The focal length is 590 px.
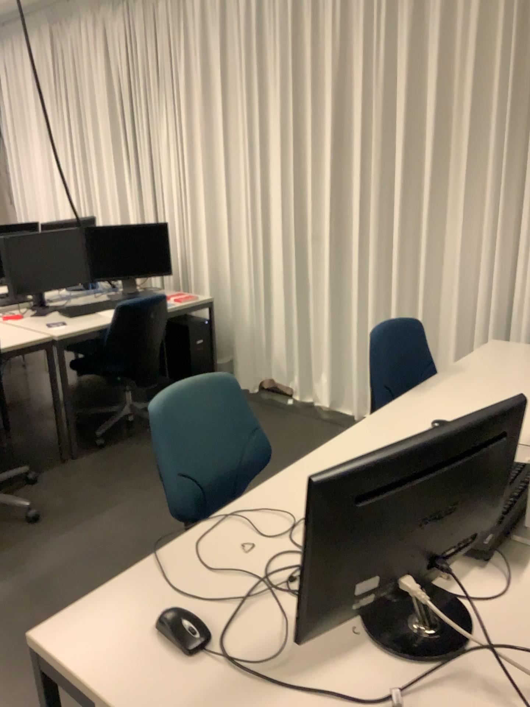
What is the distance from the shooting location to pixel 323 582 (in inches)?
34.8

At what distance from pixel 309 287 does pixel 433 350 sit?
0.89 metres

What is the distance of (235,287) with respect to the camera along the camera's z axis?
4.18 meters

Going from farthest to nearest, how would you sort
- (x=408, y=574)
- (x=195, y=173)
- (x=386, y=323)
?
1. (x=195, y=173)
2. (x=386, y=323)
3. (x=408, y=574)

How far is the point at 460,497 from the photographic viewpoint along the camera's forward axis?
1.04 meters

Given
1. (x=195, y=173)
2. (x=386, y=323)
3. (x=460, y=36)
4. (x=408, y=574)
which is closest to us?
(x=408, y=574)

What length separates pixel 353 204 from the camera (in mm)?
3389

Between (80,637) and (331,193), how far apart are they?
9.46ft

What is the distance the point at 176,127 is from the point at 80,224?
974 mm

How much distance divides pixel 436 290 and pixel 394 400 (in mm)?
1180

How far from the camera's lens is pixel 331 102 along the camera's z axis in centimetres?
334

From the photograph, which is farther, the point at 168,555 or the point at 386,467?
the point at 168,555

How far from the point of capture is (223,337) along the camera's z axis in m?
4.36

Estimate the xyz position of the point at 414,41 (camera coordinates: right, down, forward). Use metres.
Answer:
(0.76, -1.53, 2.98)

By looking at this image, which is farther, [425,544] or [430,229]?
[430,229]

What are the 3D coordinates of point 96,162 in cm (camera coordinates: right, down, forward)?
(-134, -146, 475)

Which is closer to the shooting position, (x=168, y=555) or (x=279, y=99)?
(x=168, y=555)

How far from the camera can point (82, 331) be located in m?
3.31

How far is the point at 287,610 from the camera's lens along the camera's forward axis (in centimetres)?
111

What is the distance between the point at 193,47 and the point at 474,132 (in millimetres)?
2058

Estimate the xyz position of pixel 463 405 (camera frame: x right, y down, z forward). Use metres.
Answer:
(0.68, 0.21, 2.02)

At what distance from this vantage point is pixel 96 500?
9.57 feet

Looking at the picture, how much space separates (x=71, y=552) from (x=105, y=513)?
0.98 ft
